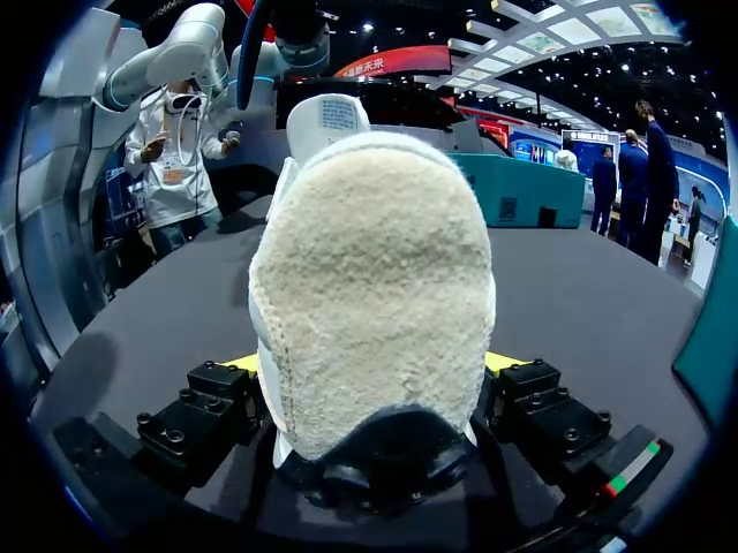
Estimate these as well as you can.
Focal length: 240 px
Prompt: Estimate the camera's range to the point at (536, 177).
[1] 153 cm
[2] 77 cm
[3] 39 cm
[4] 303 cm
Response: [3]

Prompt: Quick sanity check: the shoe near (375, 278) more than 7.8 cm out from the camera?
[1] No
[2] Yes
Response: [1]

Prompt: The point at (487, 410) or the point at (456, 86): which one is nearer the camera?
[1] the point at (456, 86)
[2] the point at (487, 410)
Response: [2]

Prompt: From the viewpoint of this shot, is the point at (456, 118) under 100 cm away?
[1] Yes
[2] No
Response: [2]

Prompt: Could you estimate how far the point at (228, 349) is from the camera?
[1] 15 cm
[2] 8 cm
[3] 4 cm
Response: [1]

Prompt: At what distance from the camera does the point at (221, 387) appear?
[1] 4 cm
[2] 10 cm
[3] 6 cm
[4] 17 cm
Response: [3]

